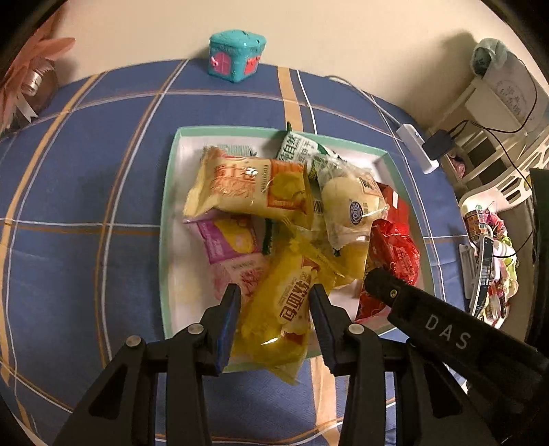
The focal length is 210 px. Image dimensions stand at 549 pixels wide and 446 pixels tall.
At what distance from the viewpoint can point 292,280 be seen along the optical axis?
0.14 meters

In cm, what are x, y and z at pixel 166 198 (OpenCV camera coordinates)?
(-9.2, -3.2, 16.3)

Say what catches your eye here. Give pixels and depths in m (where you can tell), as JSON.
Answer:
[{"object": "tray", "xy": [165, 220], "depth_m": 0.158}, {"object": "yellow snack bag", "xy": [275, 323], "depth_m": 0.128}, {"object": "blue checked cloth", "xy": [86, 192]}, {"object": "pink bag", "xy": [226, 240], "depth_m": 0.154}, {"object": "teal toy box", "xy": [237, 57], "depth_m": 0.240}]

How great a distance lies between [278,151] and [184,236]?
0.442 ft

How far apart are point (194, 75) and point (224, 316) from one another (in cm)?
38.9

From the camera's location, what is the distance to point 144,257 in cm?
16.7

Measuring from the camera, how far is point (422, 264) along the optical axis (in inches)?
8.82

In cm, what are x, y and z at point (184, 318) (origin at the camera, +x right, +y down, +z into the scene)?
(-7.5, 7.0, 15.7)

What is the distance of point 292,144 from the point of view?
21.0cm

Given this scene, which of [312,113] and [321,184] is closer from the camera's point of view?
[321,184]

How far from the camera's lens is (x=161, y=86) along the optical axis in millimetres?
249

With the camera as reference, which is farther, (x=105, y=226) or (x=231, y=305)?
(x=105, y=226)

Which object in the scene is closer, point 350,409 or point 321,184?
point 350,409

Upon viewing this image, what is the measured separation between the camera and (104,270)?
150mm

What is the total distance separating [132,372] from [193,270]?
0.13 metres

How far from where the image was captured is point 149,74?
0.26 meters

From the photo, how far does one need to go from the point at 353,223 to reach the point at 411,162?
30.9cm

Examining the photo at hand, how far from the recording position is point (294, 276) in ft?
0.47
